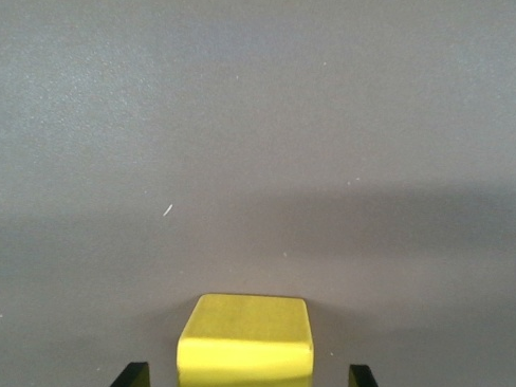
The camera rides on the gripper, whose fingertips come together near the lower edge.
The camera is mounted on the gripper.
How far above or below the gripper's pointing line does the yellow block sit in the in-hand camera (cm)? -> 1.9 centimetres up.
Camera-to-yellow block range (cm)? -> Roughly 15.1 centimetres.
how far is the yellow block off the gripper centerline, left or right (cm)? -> 0.2 centimetres left.
